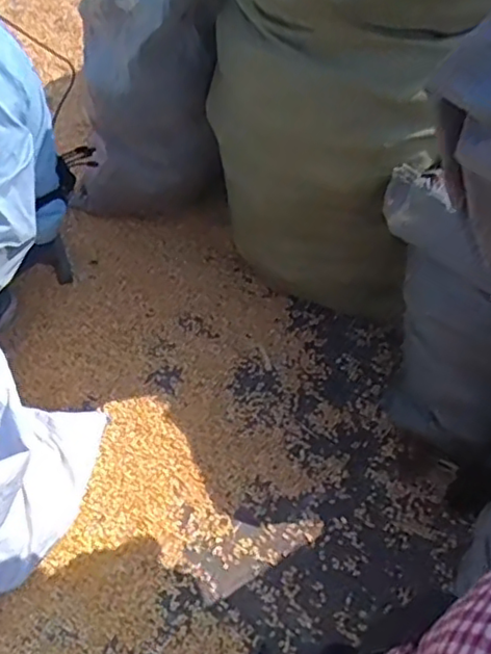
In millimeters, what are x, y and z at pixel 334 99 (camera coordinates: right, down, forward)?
(141, -368, 1073)

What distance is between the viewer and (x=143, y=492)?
140.4 cm

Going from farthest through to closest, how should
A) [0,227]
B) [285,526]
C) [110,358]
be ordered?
[110,358], [285,526], [0,227]

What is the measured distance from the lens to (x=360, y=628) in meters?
1.297

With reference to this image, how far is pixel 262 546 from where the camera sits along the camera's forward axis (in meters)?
1.367

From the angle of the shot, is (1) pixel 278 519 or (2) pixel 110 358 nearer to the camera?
(1) pixel 278 519

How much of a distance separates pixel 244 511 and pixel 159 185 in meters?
0.827

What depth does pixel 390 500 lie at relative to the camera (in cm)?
144.0

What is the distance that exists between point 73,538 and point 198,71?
3.245 ft

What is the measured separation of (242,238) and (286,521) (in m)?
0.637

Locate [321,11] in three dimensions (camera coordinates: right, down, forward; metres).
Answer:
(0.113, -0.476, 0.996)

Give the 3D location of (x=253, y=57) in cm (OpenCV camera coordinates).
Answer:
(1.2, -46.7, 113.7)

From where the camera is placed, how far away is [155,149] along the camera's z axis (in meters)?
1.560

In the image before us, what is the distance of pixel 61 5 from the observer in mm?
2393

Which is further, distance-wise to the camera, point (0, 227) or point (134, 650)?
point (134, 650)

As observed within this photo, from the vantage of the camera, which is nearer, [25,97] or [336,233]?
[25,97]

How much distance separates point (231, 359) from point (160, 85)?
638mm

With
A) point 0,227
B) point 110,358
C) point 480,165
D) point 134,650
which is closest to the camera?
point 480,165

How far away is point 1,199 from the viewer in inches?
42.58

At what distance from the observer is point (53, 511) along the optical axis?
1.354 metres

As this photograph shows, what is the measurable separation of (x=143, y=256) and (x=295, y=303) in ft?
1.387

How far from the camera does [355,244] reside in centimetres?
141.2

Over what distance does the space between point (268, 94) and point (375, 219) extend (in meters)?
0.329
